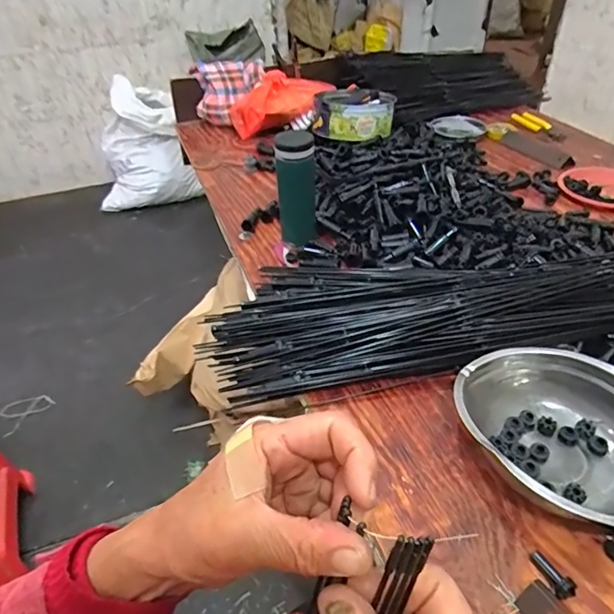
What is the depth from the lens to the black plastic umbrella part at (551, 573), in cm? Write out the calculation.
Edges: (536, 550), (569, 597)
Real size across the line of sight: about 4.9 cm
Size in the image = sqrt((569 - 536)^2 + (597 - 550)^2) = 57 px
Focal length: about 490 px
Distance from the camera = focal length * real size / size in the image = 490 * 4.9 / 57 = 42.1 cm
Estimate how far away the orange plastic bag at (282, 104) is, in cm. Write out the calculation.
Edges: (240, 137), (334, 86)
Real size across the line of sight: about 27.3 cm
Size in the image = sqrt((334 - 240)^2 + (137 - 86)^2) = 107 px
Distance from the camera = focal length * real size / size in the image = 490 * 27.3 / 107 = 125.0 cm
